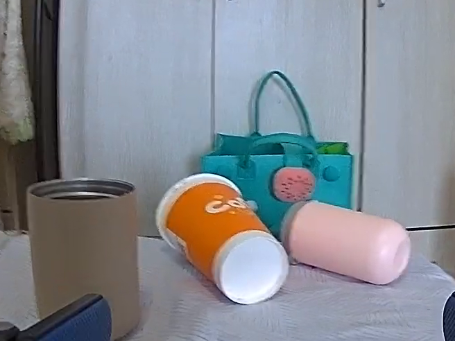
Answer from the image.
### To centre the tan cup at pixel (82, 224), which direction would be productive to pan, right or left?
left

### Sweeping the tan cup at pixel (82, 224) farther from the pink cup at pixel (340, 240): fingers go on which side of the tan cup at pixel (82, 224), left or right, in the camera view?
right

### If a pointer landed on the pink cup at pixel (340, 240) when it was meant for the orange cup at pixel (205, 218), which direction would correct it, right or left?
left

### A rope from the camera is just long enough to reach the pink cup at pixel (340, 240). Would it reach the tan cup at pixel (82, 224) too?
yes

